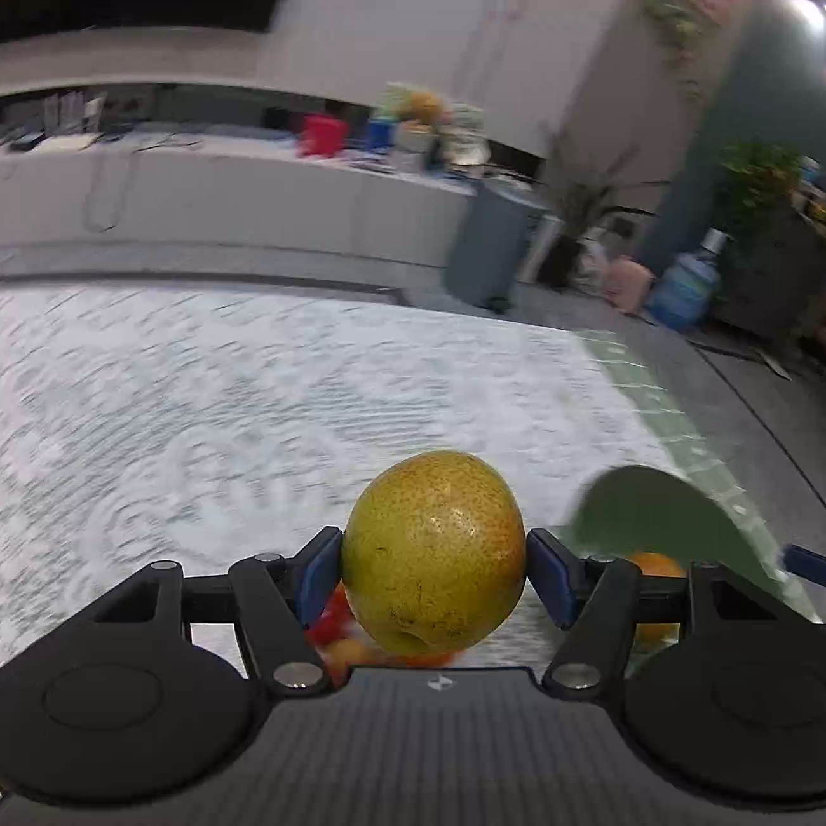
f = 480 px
To pick up the yellow fruit @ x=434, y=534, how wide is it across, in metres? Round it. Tell me briefly. -> The yellow fruit @ x=434, y=534: about 0.05 m.
Quick one: depth of the green bowl @ x=632, y=509, in metres? Round it. Answer in a sentence. -> The depth is 0.34 m.
So how far away from us is the yellow fruit @ x=434, y=534 in this picture, in metres? Round it. Answer in a sentence. -> It's roughly 0.12 m from the lens.
Measure the green bowl @ x=632, y=509 to the yellow fruit @ x=434, y=534, straight line. (in metres) Round it. Answer in a sentence. -> That's roughly 0.26 m.
